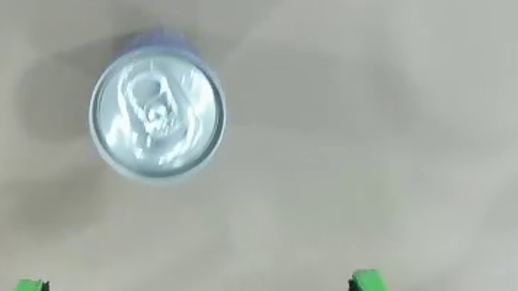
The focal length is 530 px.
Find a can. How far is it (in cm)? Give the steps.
Pixel: (159, 98)
Endpoints: (103, 156), (208, 68)
Apparent size = √((208 - 103)² + (156 - 68)²) = 137 px
Real size ≈ 5.2 cm
Distance = focal length × real size / apparent size = 530 × 5.2 / 137 = 20.1 cm
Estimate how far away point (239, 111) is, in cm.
33.1
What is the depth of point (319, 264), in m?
0.367
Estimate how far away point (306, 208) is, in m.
0.353
